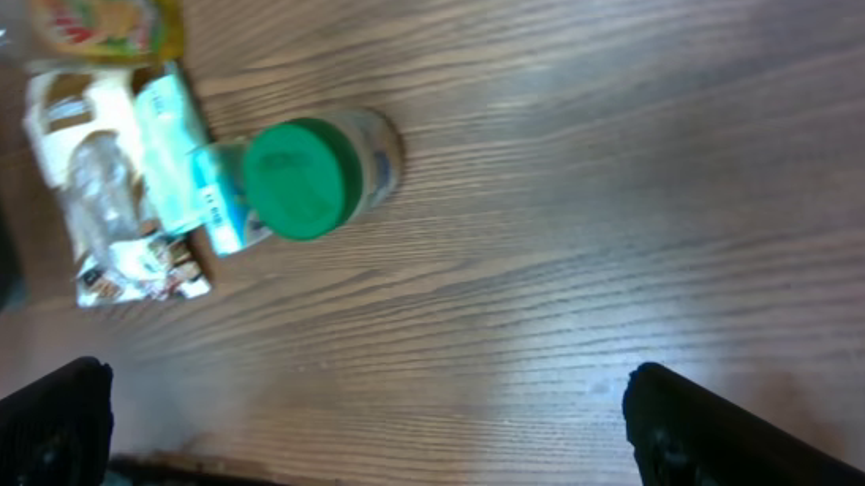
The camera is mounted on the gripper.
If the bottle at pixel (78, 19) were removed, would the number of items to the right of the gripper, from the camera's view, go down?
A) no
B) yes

A

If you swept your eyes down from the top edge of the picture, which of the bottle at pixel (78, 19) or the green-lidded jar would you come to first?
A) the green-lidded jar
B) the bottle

B

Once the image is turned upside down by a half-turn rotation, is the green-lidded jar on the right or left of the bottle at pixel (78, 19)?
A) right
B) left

B

